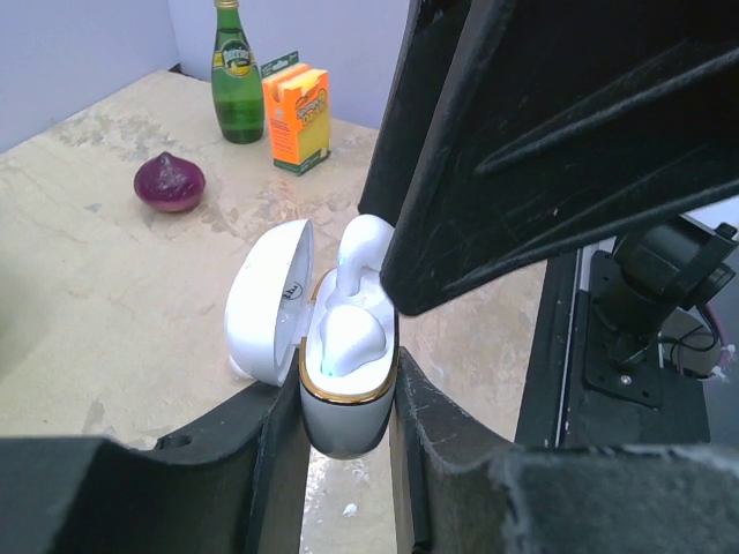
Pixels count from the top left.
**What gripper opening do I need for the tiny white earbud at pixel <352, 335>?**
1.4 cm

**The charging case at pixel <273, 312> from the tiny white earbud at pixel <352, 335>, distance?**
1.8 cm

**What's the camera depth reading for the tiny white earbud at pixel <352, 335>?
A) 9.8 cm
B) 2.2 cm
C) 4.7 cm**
A

